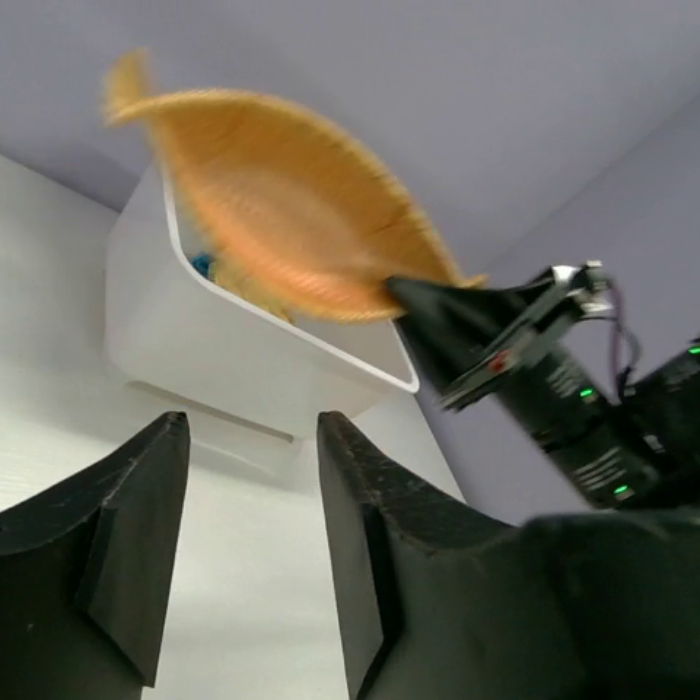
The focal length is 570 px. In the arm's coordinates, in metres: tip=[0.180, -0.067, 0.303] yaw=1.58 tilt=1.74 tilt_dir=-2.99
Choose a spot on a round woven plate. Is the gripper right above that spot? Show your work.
Round woven plate: pixel (292, 203)
Where the gripper would land: left of the image
Offset right in the image ≈ 0.041 m
Offset up in the image ≈ 0.232 m
Image right, in the arm's axes = (cos(yaw), sin(yaw)) = (cos(1.58), sin(1.58)) = (-0.009, 1.000)
Image up, in the arm's axes = (-sin(yaw), cos(yaw)) = (-1.000, -0.009)
Move = offset right × image right + offset up × image up = 0.041 × (-0.009, 1.000) + 0.232 × (-1.000, -0.009) = (-0.232, 0.039) m
Target = tip + move = (0.180, -0.067) + (-0.232, 0.039) = (-0.052, -0.028) m
Length of the move = √((-0.232)² + 0.039²) = 0.235 m
Lined up (within 0.02 m)? 0.235 ≥ 0.02, so no
